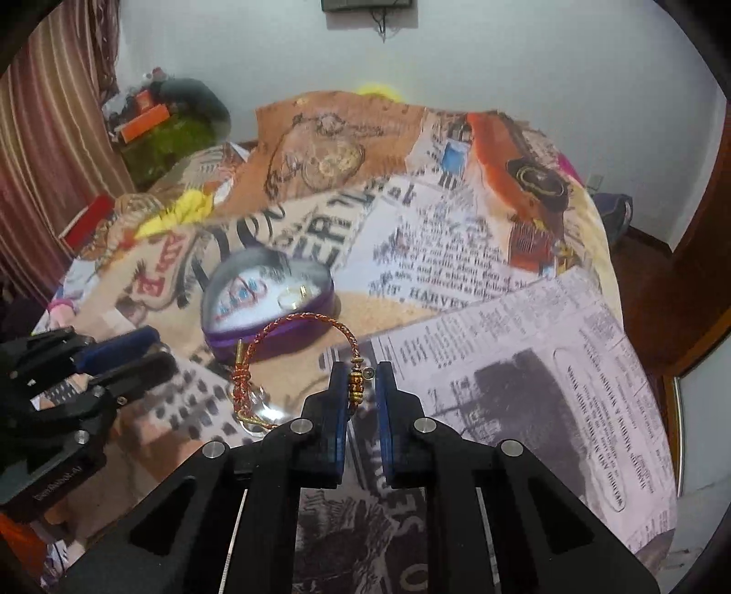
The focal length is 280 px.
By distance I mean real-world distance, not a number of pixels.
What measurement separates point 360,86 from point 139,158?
1.283m

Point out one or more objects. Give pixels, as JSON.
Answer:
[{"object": "striped curtain", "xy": [50, 151]}, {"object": "purple heart-shaped tin", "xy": [270, 315]}, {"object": "red-and-gold braided bracelet", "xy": [302, 327]}]

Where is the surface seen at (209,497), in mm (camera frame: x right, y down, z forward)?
(-34, 45, 47)

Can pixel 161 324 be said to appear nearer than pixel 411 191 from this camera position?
Yes

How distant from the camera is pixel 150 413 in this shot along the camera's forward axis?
0.472 feet

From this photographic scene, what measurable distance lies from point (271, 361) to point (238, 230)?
192 millimetres

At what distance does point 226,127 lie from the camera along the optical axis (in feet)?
4.475

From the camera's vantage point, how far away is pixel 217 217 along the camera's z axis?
51.6 centimetres

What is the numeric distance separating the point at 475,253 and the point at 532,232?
9.6 cm

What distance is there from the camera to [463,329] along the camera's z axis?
0.638 ft

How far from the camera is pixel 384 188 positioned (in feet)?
1.080

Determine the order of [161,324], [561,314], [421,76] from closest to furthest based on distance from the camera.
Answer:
[561,314] < [161,324] < [421,76]

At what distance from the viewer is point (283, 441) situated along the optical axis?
0.230 feet

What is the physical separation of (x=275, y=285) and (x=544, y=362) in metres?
0.210

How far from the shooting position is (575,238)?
1.265 ft

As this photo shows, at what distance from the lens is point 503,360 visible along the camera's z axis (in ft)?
0.565

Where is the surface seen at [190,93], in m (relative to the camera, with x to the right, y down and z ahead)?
(-0.895, -1.122, 1.002)

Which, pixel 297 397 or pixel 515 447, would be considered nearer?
pixel 515 447
